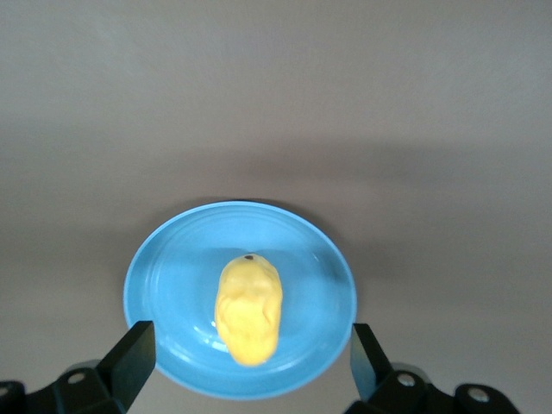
whats closer to the camera the spot at pixel column 461, row 315 or the spot at pixel column 222, row 92
=> Measured from the camera, the closer of the spot at pixel column 461, row 315 and the spot at pixel column 222, row 92 is the spot at pixel column 222, row 92.
Compute the depth of the spot at pixel column 28, row 48 in camera coordinates. Use centimetres. No need to be exact.
=> The spot at pixel column 28, row 48 is at a depth of 24 centimeters.
Give me the depth of the spot at pixel column 181, row 311. Use centimetres. No need to be exact.
=> The distance between the lens and the spot at pixel column 181, row 311 is 30 centimeters.
how far away is the spot at pixel column 462, row 116 from the camera in this shot
Use centimetres. No need to be exact.
=> Looking through the camera, the spot at pixel column 462, row 116 is about 26 centimeters away.
